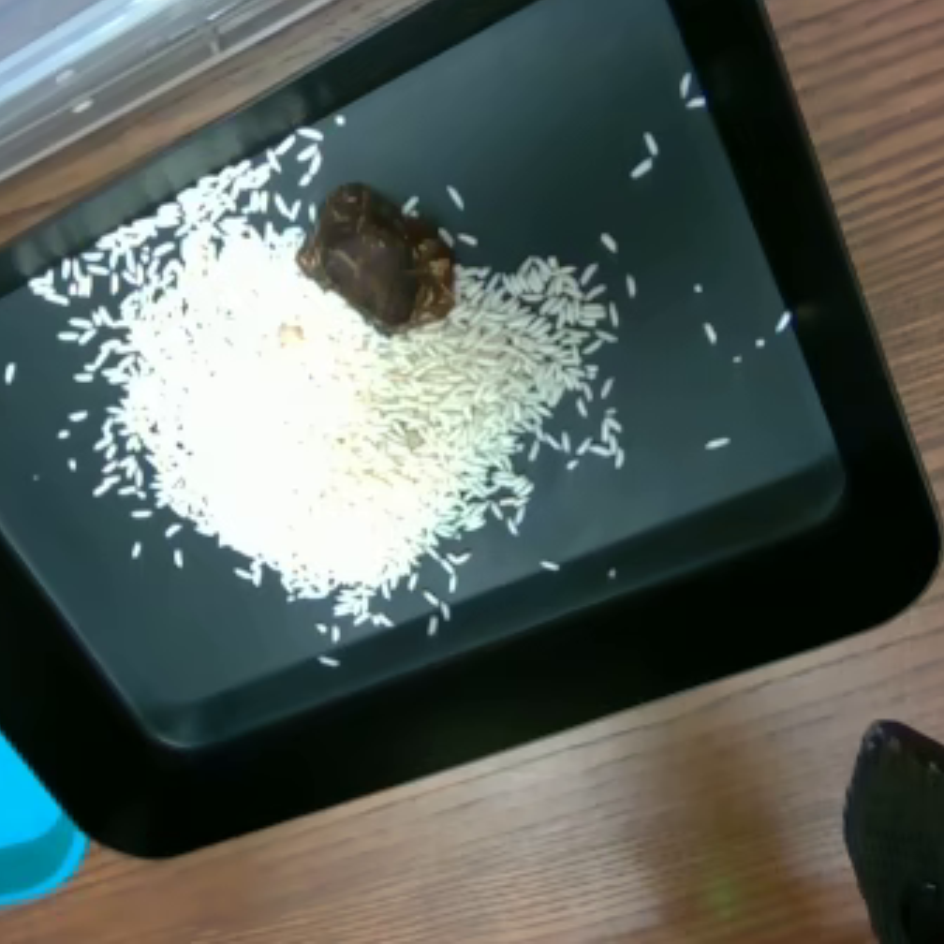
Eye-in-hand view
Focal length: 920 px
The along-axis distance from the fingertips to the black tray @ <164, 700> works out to 181 mm.
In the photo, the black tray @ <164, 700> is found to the left of the gripper.
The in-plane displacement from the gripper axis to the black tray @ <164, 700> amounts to 87 mm to the left and 148 mm down.
